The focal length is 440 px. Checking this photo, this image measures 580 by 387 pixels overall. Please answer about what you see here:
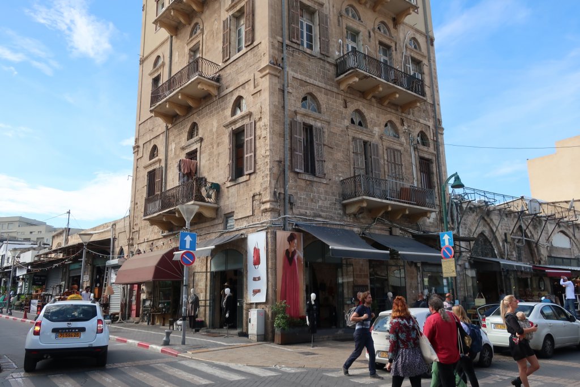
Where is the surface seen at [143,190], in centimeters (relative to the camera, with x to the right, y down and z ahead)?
(-763, -15, 2302)

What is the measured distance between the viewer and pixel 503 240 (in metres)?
24.4

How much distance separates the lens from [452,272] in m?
13.6

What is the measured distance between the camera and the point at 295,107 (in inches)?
642

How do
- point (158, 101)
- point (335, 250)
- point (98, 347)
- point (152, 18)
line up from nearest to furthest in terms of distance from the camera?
point (98, 347), point (335, 250), point (158, 101), point (152, 18)

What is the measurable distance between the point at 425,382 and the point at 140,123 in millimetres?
20512

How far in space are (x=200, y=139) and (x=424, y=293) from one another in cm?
1153

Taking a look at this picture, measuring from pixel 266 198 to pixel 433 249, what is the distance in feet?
25.0

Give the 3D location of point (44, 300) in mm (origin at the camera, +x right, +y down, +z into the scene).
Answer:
(-16476, 7145, 29641)

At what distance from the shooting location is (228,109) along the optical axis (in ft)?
57.9

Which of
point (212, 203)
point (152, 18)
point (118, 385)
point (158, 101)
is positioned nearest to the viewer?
point (118, 385)

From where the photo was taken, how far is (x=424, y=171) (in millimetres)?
21172

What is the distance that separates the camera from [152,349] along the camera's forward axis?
503 inches

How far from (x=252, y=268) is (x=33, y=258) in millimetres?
30258

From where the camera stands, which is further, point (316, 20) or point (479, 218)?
point (479, 218)

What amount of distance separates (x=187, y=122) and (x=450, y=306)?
1401cm

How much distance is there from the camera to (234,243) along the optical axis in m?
16.1

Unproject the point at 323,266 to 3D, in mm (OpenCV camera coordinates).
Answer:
(1252, 2760, 16688)

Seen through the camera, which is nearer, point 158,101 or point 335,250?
point 335,250

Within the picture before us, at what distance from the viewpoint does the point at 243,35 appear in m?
17.8

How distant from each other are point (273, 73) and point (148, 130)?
403 inches

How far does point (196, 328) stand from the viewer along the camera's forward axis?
16594 mm

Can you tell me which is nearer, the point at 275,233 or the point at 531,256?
the point at 275,233
